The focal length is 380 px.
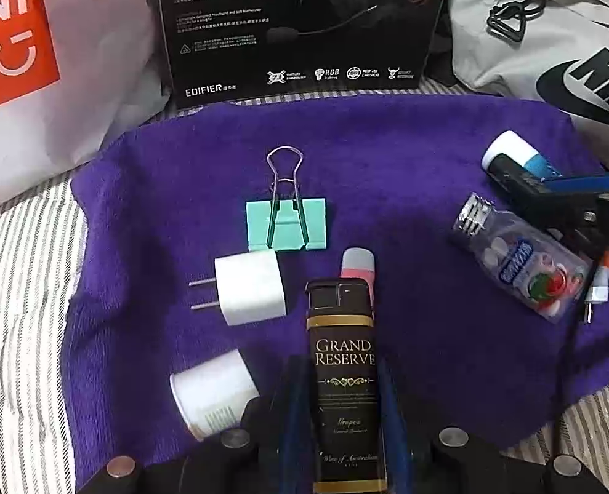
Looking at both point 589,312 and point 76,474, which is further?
point 589,312

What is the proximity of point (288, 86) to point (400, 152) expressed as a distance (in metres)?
0.11

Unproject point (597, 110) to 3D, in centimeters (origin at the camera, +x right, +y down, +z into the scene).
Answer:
(22.8, -11.5, 22.0)

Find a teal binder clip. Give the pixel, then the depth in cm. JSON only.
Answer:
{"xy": [287, 224], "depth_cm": 19.2}

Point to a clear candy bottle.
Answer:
(524, 261)

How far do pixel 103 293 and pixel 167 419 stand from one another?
0.193 ft

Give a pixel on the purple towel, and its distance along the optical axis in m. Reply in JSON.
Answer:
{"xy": [398, 151], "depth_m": 0.241}

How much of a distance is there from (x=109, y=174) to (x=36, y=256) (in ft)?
0.26

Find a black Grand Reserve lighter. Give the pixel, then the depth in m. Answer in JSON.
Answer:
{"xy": [346, 384], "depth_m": 0.109}

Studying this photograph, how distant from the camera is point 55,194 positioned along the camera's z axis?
0.748 feet

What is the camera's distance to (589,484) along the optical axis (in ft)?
0.16

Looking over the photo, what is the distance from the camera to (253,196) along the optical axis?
0.709 ft

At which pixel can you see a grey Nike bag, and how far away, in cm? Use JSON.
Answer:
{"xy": [582, 46], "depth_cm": 20.4}

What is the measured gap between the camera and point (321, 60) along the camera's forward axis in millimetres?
265

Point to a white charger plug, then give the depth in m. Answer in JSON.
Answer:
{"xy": [250, 289], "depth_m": 0.158}

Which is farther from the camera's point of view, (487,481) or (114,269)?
(114,269)

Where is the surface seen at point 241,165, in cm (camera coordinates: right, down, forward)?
(-3.9, -4.9, 22.3)

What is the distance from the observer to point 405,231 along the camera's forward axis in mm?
206

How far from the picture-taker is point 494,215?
176 mm

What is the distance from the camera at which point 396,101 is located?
231mm

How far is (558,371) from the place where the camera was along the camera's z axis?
0.16m

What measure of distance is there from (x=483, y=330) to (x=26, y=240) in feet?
0.93

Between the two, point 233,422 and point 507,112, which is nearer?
point 233,422
